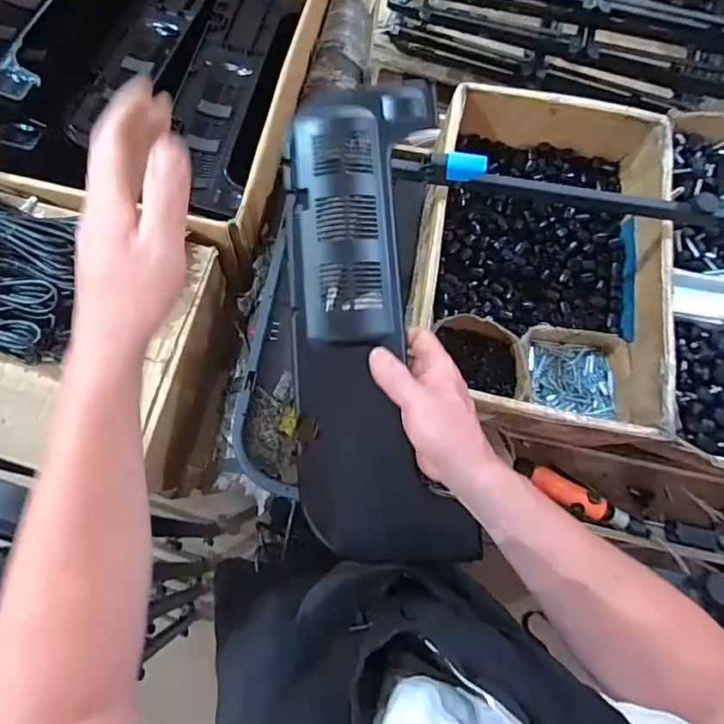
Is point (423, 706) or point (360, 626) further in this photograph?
point (360, 626)

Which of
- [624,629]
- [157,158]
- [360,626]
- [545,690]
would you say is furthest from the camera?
[360,626]

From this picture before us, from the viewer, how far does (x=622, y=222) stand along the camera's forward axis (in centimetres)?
92.7

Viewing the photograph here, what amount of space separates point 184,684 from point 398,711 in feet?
3.907

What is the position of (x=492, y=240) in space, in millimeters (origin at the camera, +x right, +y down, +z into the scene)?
(224, -224, 925)

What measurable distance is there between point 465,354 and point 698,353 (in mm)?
342

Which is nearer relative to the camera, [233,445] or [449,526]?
[449,526]

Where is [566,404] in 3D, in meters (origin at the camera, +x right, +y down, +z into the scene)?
(0.308, 0.057, 0.865)

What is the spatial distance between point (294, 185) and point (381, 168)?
0.304ft

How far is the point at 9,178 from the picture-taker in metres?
0.632

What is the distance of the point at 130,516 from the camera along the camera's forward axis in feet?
1.118

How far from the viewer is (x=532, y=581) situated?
485 mm

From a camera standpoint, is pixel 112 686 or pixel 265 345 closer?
pixel 112 686

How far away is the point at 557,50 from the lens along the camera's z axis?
1552 mm

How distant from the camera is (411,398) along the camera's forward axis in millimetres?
478

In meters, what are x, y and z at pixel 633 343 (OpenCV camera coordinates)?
(0.395, -0.038, 0.832)

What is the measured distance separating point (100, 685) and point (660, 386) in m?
0.729

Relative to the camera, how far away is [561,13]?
1596 mm

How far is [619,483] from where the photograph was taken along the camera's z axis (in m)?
0.930

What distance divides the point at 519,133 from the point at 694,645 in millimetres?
788

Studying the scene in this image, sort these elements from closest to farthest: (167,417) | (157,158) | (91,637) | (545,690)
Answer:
(157,158) → (91,637) → (545,690) → (167,417)

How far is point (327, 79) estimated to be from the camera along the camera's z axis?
785mm

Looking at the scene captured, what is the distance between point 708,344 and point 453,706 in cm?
74.0
